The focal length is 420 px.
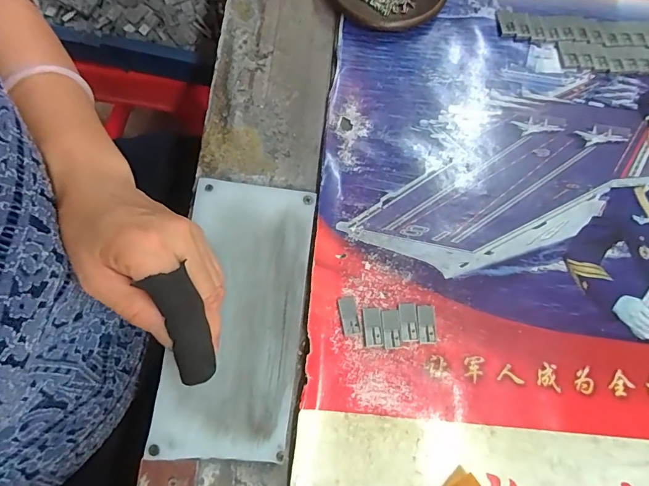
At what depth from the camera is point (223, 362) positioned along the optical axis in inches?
11.62

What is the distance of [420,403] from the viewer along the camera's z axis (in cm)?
29.9

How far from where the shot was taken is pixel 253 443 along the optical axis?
0.280 m

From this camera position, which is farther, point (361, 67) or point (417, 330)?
point (361, 67)

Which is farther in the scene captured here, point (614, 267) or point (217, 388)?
point (614, 267)

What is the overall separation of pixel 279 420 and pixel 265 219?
0.146 m

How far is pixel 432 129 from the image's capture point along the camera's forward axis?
36.0 centimetres

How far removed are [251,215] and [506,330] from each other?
0.214m

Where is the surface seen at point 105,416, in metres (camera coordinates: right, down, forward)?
(-0.177, 0.140, 0.336)

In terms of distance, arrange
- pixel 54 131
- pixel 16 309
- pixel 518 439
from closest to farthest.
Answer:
1. pixel 16 309
2. pixel 54 131
3. pixel 518 439

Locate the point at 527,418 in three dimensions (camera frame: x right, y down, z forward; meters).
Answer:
(0.147, 0.127, 0.300)

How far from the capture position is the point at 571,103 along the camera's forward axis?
37.4 cm

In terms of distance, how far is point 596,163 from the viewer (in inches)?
14.11

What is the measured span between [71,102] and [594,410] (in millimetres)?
432

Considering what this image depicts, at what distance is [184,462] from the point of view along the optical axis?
27.9cm

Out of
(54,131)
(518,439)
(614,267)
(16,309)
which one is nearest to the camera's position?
(16,309)

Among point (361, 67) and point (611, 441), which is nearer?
point (611, 441)

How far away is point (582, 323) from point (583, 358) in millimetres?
26

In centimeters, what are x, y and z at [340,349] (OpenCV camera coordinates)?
(1.2, 7.8, 30.6)

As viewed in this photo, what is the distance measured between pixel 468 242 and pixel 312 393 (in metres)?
0.169

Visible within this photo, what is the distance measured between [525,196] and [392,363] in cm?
18.0

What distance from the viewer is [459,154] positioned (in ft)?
1.158

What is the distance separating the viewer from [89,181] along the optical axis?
0.835 feet
